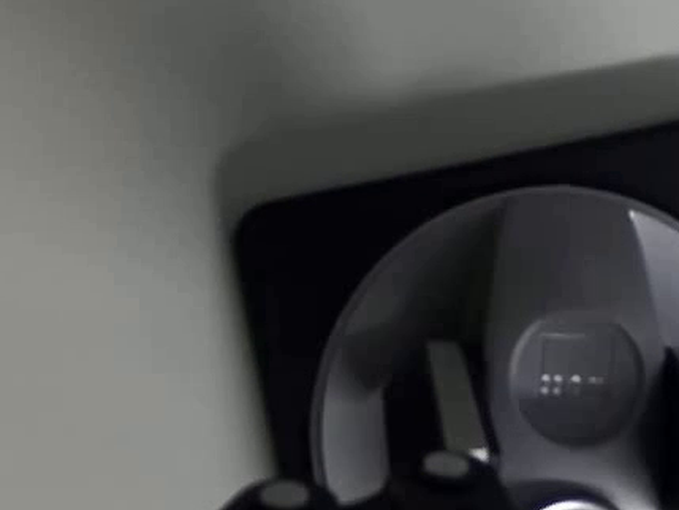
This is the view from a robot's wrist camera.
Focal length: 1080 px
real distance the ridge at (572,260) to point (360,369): 3.6cm
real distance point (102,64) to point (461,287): 6.6cm
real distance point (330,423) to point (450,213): 3.7cm
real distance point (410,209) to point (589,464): 4.7cm
